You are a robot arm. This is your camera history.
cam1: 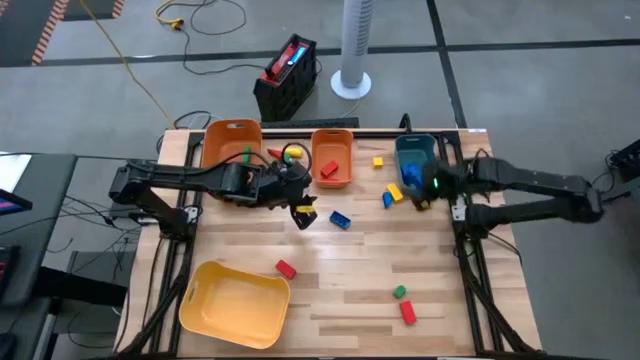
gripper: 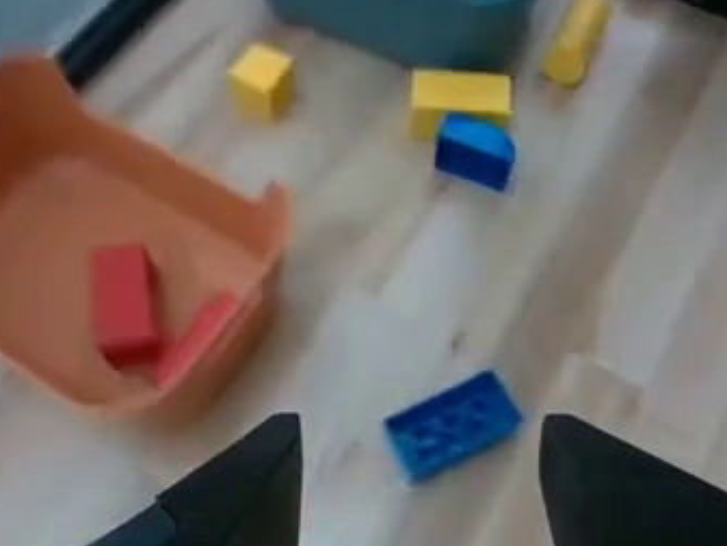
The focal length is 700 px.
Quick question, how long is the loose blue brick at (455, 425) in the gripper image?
about 2.7 inches
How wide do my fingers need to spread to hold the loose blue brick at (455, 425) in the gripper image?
about 1.4 inches
